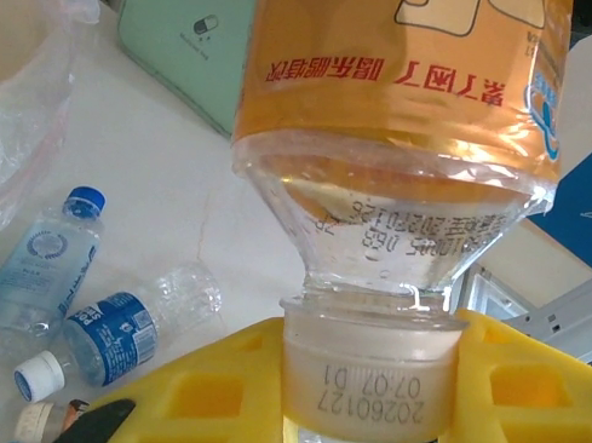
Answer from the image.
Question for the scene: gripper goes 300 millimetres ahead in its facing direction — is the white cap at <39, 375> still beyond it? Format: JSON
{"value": false}
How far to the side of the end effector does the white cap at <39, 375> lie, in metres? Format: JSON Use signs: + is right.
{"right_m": -0.236}
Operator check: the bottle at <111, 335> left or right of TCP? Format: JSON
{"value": "left"}
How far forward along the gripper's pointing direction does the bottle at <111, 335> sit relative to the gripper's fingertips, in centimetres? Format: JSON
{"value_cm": 20.5}
